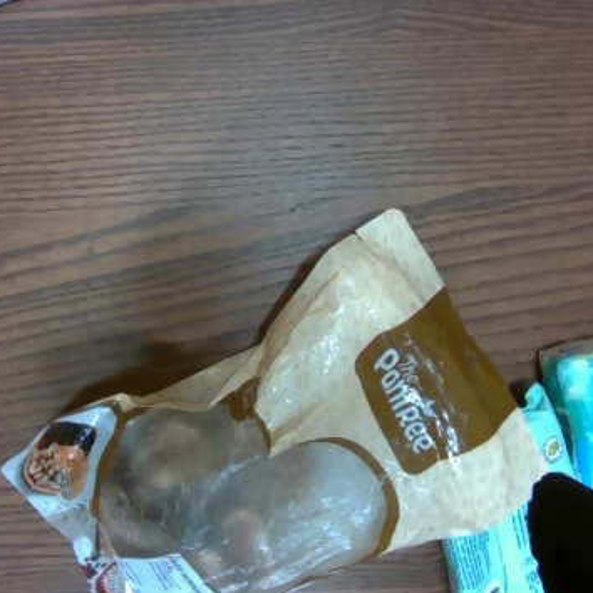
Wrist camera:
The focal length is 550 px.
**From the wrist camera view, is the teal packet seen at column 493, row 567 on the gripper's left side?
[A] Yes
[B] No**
[B]

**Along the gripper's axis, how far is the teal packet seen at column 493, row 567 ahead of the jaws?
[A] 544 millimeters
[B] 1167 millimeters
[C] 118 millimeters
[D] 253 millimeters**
[C]

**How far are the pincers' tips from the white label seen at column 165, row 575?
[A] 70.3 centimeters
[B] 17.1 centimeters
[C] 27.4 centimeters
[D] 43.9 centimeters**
[B]

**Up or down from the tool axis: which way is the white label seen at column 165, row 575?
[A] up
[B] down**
[B]

